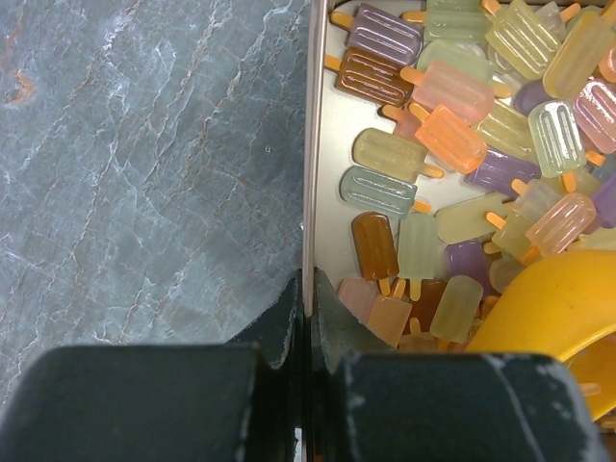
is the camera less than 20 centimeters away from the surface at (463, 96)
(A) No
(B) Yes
B

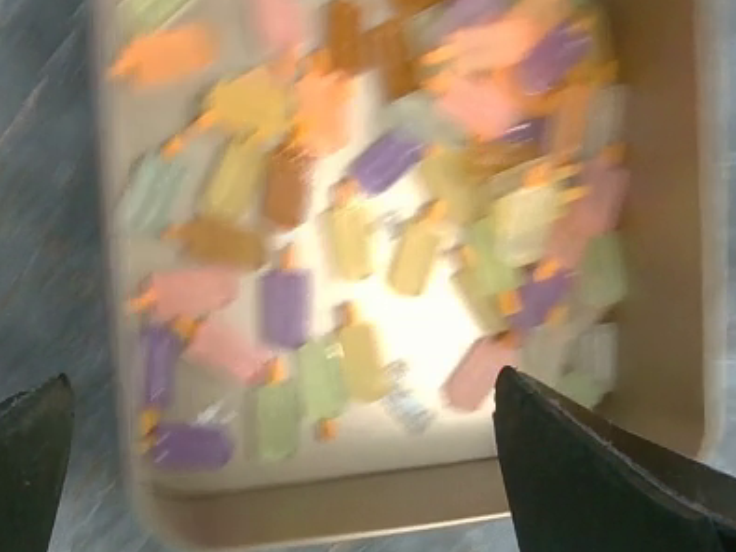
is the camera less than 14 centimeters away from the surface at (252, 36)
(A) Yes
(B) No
B

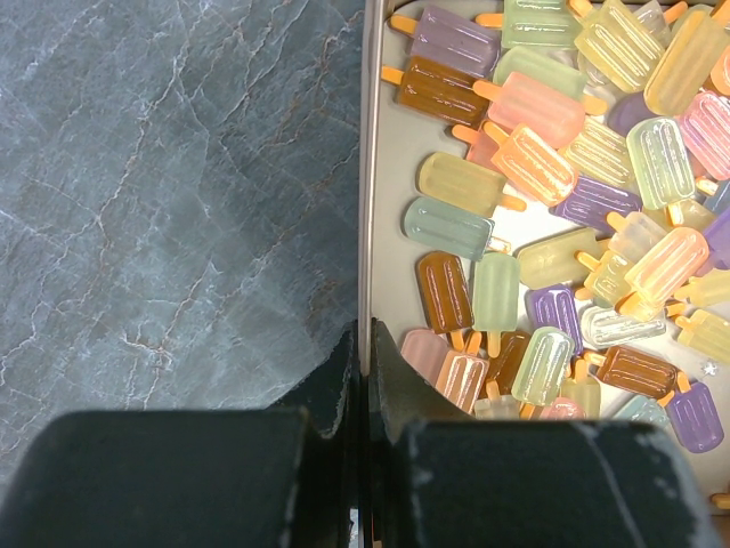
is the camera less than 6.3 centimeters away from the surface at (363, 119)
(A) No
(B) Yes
A

